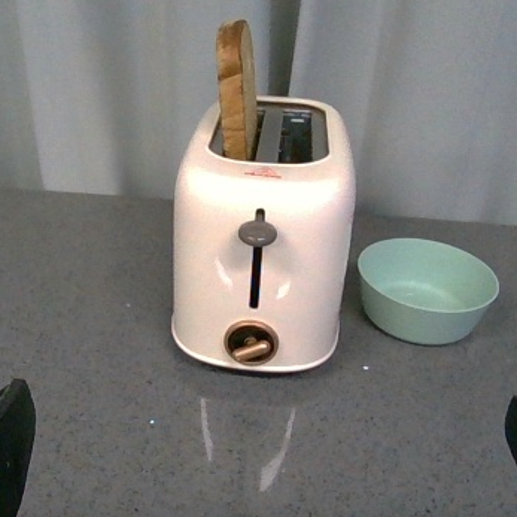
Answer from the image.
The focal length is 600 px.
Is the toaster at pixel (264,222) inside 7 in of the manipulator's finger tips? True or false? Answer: False
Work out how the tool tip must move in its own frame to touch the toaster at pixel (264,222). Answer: Right 0.9 in, down 3.4 in, forward 10.3 in
